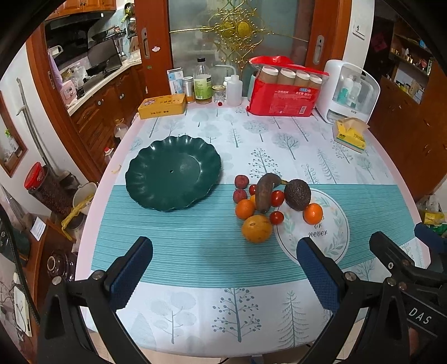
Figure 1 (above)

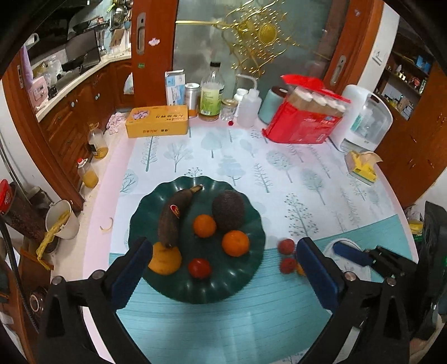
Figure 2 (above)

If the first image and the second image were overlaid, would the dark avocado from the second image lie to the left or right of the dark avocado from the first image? left
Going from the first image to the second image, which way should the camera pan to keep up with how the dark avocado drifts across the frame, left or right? left
